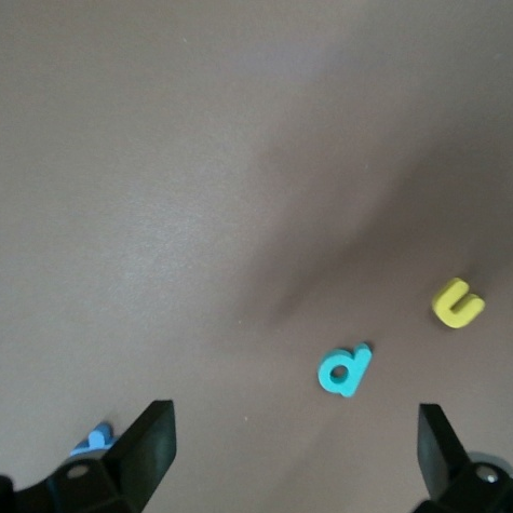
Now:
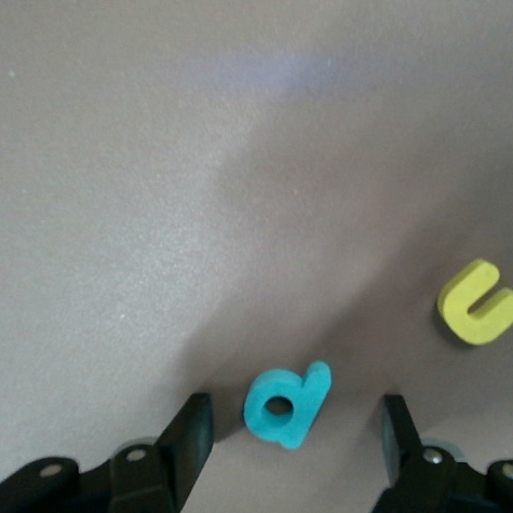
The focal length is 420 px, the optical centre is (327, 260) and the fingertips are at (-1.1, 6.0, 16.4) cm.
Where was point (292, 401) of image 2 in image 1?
[348, 367]
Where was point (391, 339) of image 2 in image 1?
[405, 326]
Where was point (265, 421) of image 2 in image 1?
[331, 381]
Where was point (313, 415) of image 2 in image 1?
[361, 376]
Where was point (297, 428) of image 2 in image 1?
[351, 384]
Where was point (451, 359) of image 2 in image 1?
[441, 337]
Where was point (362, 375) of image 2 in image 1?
[389, 348]
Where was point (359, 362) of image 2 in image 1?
[386, 340]
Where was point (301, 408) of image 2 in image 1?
[353, 372]
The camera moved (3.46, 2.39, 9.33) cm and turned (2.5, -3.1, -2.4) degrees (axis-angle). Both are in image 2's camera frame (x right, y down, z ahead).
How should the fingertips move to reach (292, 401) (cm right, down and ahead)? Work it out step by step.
In image 1: (348, 367)
Lens distortion: small
Corrected for the turn = (348, 367) rotated by (-2.5, 3.1, 2.4) degrees = (366, 388)
Shift in x = 366 − 292 = 74 px
Pixels from centre = 366 − 327 = 39 px
Depth = (focal length × move right − pixels from centre × move ahead) / shift = (420 × 3.46 − 39 × 9.33) / 74 = (1453.2 − 363.87) / 74 = 1089.33 / 74 = 14.7 cm
Right of the camera = (x − centre x) × depth / focal length = (292 − 327) × 14.7 / 420 = -1.2 cm
Down from the camera = (y − centre y) × depth / focal length = (401 − 260) × 14.7 / 420 = 4.9 cm
Offset = (right, down, depth) − fingertips = (-1.2, 4.9, 14.7) − (-1.1, 6.0, 16.4) = (-0.1, -1.1, -1.7) cm
Would the fingertips close on that exact spot? maybe
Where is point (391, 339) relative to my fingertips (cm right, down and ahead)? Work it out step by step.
In image 1: (405, 326)
Lens distortion: small
Corrected for the turn = (405, 326) rotated by (-2.5, 3.1, 2.4) degrees = (426, 350)
Shift in x = 426 − 391 = 35 px
Pixels from centre = 426 − 327 = 99 px
Depth = (focal length × move right − pixels from centre × move ahead) / shift = (420 × 3.46 − 99 × 9.33) / 35 = (1453.2 − 923.67) / 35 = 529.53 / 35 = 15.1 cm
Right of the camera = (x − centre x) × depth / focal length = (391 − 327) × 15.1 / 420 = 2.3 cm
Down from the camera = (y − centre y) × depth / focal length = (339 − 260) × 15.1 / 420 = 2.8 cm
Offset = (right, down, depth) − fingertips = (2.3, 2.8, 15.1) − (-1.1, 6.0, 16.4) = (3.4, -3.2, -1.3) cm
Would the fingertips close on that exact spot? no
